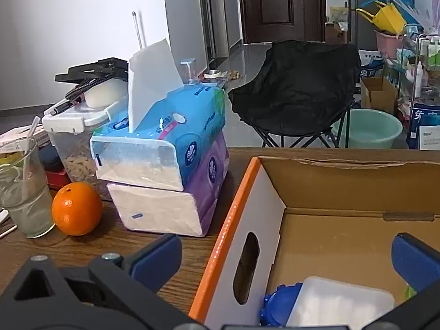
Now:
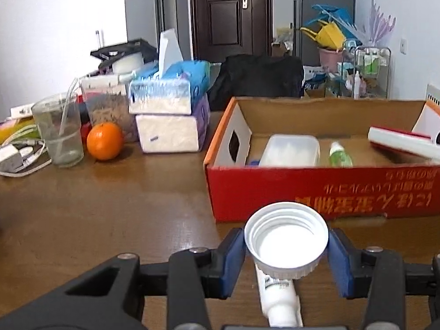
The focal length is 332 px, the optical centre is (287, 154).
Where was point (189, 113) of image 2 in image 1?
[180, 188]
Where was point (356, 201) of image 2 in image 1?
out of view
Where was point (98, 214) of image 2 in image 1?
out of view
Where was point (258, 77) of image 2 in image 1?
[309, 66]
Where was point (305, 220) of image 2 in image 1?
out of view
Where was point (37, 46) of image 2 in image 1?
[72, 29]
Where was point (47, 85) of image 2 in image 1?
hidden
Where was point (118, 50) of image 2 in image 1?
[87, 75]
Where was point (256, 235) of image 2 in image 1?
out of view
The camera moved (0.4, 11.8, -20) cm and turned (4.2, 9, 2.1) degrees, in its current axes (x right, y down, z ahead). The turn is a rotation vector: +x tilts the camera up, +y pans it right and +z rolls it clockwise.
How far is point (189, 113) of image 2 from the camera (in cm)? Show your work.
Same point in image 1: (180, 188)
Lens distortion: too large to triangulate
Estimated depth ≈ 47.0 cm
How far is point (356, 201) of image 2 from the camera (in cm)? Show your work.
Same point in image 1: out of view, so can't triangulate
Estimated depth ≈ 34.1 cm
